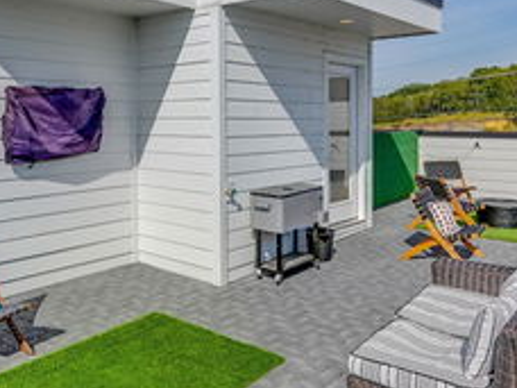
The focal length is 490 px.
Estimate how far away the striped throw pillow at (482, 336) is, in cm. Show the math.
Endpoints: (489, 303), (473, 379)
True size ~ 38.8 cm
Apparent size = sqrt((489 - 473)**2 + (379 - 303)**2) = 78 px
Depth = focal length * true size / apparent size = 490 * 38.8 / 78 = 243.7 cm
